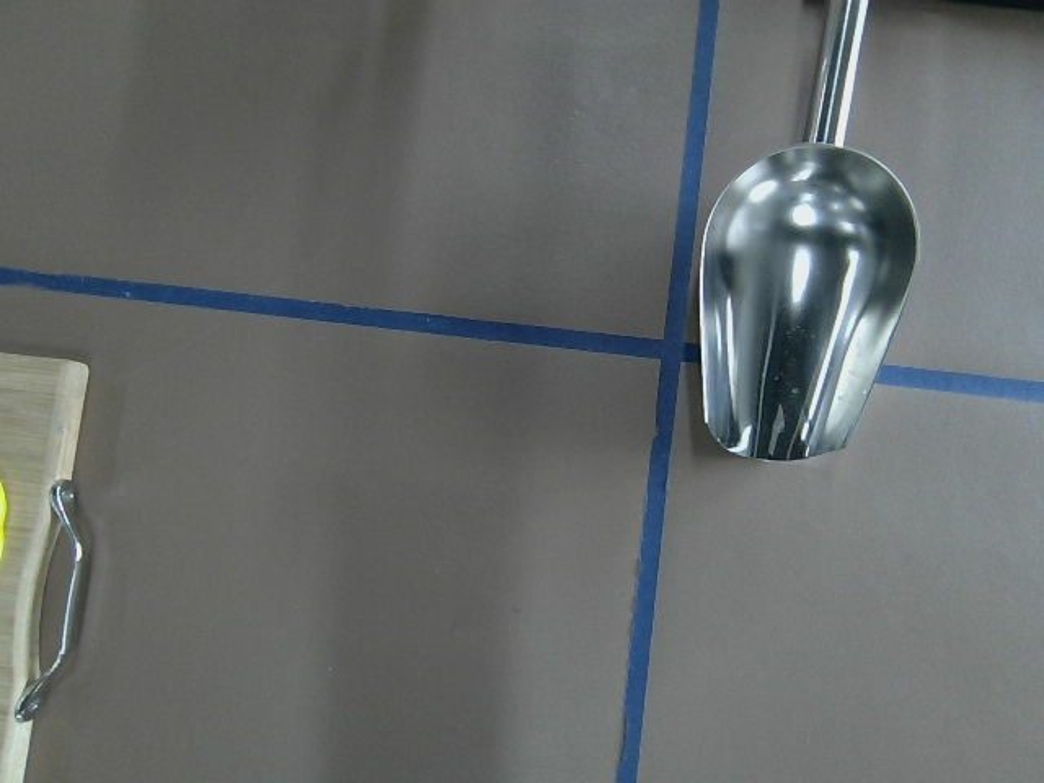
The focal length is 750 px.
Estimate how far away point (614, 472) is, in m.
0.38
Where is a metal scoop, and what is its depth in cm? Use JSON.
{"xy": [805, 300], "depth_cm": 35.5}
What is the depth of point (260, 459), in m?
0.39
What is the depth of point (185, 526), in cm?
39.0
